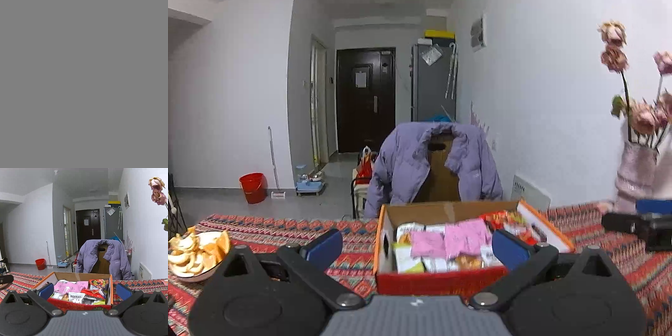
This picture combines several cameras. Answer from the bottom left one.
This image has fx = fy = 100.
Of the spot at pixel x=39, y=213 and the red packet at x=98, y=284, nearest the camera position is the red packet at x=98, y=284.
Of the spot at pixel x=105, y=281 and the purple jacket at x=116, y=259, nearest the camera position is the spot at pixel x=105, y=281.
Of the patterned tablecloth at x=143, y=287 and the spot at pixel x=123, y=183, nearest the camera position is the patterned tablecloth at x=143, y=287.
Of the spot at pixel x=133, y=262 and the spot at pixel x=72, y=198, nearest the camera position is the spot at pixel x=133, y=262.
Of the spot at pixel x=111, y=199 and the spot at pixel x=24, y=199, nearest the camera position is the spot at pixel x=24, y=199.
